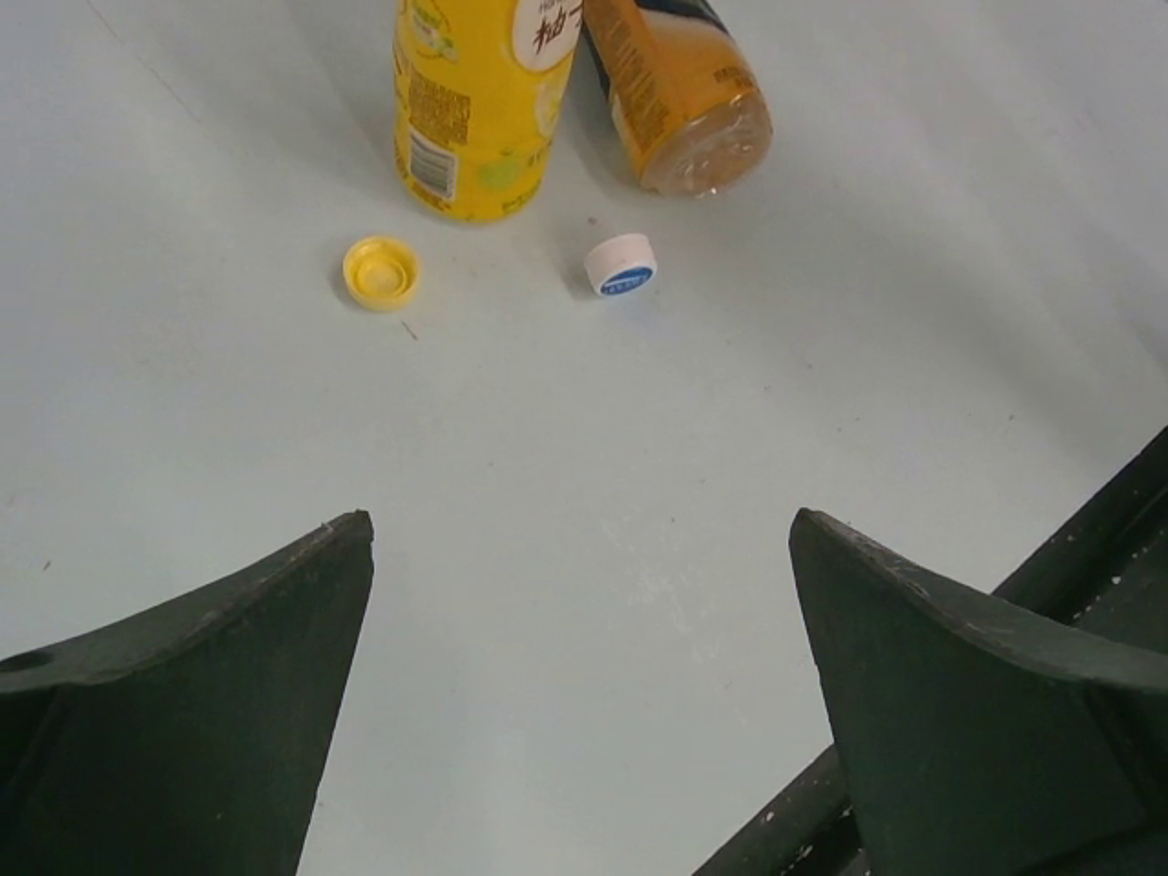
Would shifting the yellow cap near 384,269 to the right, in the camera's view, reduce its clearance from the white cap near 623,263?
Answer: Yes.
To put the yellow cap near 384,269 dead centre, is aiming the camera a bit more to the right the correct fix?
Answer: No.
